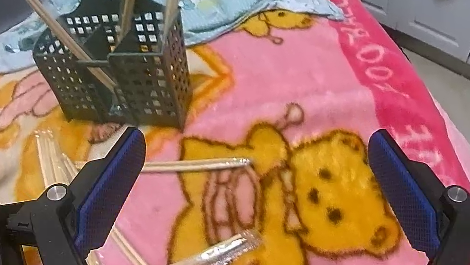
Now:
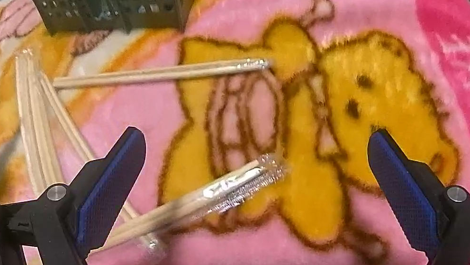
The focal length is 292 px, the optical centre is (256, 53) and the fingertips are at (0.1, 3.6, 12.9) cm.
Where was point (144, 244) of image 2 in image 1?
out of view
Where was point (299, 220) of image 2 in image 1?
out of view
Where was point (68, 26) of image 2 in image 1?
[84, 116]
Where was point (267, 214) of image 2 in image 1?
out of view
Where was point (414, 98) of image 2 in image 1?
[365, 185]
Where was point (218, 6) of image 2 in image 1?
[210, 110]
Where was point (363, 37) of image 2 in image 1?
[327, 136]
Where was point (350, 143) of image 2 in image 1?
[310, 221]
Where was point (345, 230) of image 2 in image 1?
out of view
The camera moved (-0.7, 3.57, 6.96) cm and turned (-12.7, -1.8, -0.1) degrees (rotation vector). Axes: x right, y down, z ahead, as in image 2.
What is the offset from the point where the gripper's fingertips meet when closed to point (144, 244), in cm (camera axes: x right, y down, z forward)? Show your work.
Match in image 1: out of view, so can't triangulate
Depth ≈ 13.7 cm
Right of the camera ≈ -6.7 cm
Down from the camera ≈ 11.4 cm
Offset = (right, down, depth) - fingertips = (-6.7, 11.4, 13.7) - (0.1, 3.6, 12.9) = (-6.8, 7.8, 0.8) cm
Between the fingers? no
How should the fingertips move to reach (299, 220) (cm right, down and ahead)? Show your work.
Match in image 1: out of view, so can't triangulate
Depth ≈ 14.9 cm
Right of the camera ≈ 2.5 cm
Down from the camera ≈ 9.7 cm
Offset = (right, down, depth) - fingertips = (2.5, 9.7, 14.9) - (0.1, 3.6, 12.9) = (2.4, 6.1, 2.0) cm
Between the fingers? no
